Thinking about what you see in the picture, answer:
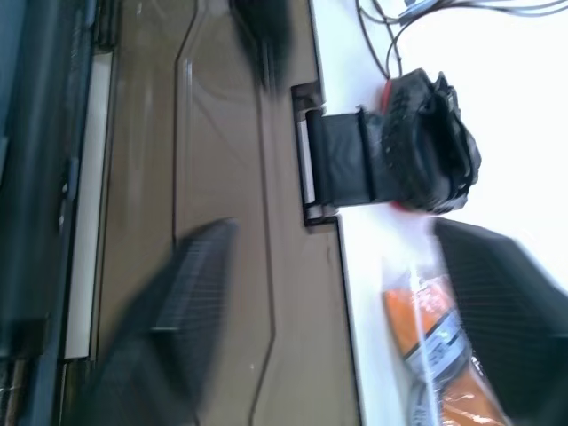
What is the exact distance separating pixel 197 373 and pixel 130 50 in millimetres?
166

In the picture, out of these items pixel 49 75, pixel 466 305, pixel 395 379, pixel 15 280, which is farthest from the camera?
pixel 395 379

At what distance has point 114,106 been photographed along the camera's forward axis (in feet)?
0.539

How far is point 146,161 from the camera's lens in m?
0.162

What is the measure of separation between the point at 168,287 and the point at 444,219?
0.080 meters

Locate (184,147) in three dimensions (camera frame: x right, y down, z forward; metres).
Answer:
(-0.046, -0.031, 0.169)

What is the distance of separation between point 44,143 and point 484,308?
15.6 cm

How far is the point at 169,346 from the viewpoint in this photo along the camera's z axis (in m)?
0.061

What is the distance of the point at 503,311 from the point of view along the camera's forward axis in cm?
7.0

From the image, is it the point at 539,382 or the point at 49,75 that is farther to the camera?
the point at 49,75

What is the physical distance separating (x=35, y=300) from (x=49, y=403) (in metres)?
0.033

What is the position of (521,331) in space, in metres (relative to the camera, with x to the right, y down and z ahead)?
(0.046, 0.023, 0.066)

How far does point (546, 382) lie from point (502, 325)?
1.2cm

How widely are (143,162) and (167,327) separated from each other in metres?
0.119

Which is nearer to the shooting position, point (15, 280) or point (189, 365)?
point (189, 365)

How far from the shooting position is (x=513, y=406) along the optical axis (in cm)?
6.8

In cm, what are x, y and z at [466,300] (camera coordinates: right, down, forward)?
(4.5, 2.1, 8.4)

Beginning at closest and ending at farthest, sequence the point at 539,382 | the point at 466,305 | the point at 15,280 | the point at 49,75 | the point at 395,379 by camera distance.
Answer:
1. the point at 539,382
2. the point at 466,305
3. the point at 15,280
4. the point at 49,75
5. the point at 395,379

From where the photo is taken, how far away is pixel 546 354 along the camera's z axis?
0.198 ft

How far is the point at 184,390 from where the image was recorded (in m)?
0.068

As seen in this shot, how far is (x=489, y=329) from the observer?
75 millimetres

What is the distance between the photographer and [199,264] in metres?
0.074

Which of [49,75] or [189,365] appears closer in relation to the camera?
[189,365]
